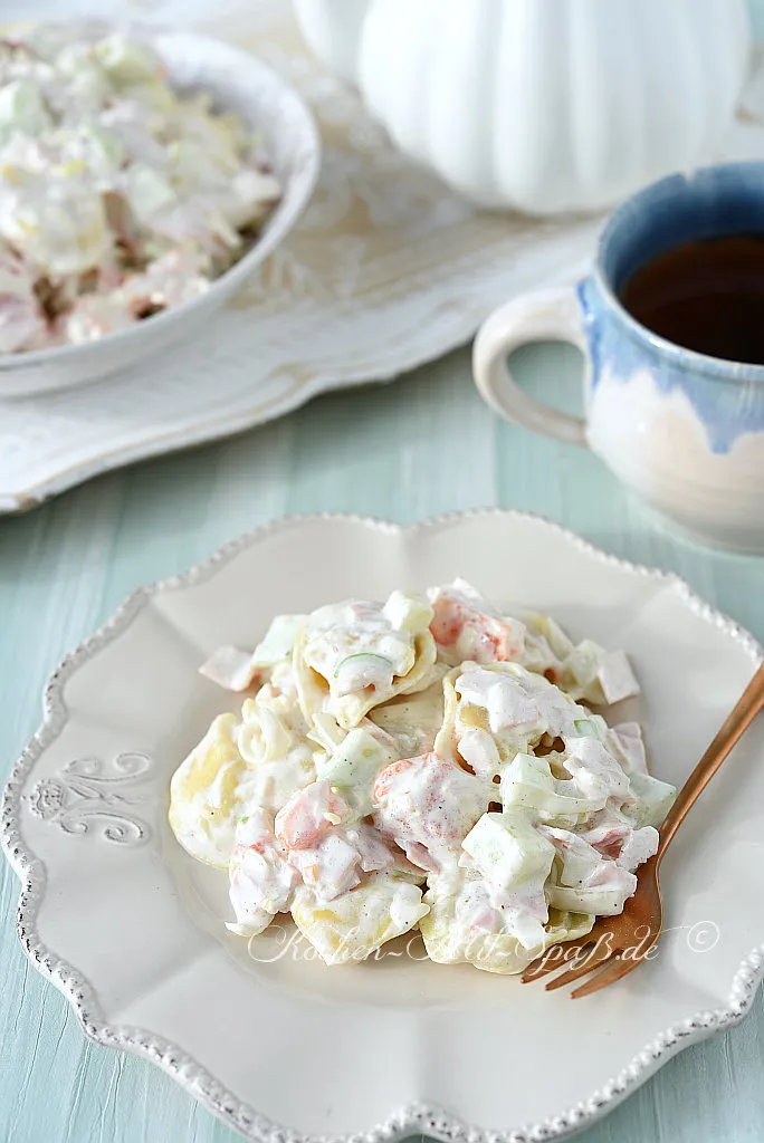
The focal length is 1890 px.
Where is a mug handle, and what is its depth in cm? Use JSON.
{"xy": [526, 332], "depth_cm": 73.1}
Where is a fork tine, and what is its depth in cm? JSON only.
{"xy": [581, 968], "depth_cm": 58.7}
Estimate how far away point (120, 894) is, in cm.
61.6
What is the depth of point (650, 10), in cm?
80.3
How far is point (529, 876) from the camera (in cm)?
58.2
